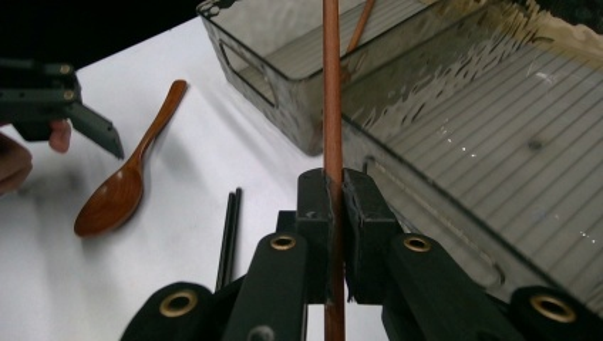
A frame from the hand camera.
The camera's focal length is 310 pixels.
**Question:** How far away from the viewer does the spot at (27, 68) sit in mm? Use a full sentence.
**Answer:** The distance from the camera to the spot at (27, 68) comes out to 196 millimetres.

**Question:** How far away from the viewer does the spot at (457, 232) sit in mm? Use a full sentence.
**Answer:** The distance from the camera to the spot at (457, 232) comes out to 135 millimetres.

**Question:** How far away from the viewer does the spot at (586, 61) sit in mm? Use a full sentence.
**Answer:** The distance from the camera to the spot at (586, 61) comes out to 266 millimetres.

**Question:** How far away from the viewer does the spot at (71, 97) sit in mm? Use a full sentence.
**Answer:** The distance from the camera to the spot at (71, 97) comes out to 198 millimetres.

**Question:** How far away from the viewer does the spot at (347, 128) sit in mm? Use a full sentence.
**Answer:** The distance from the camera to the spot at (347, 128) comes out to 165 millimetres.

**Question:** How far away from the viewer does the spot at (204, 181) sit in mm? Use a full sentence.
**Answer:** The distance from the camera to the spot at (204, 181) comes out to 251 millimetres.

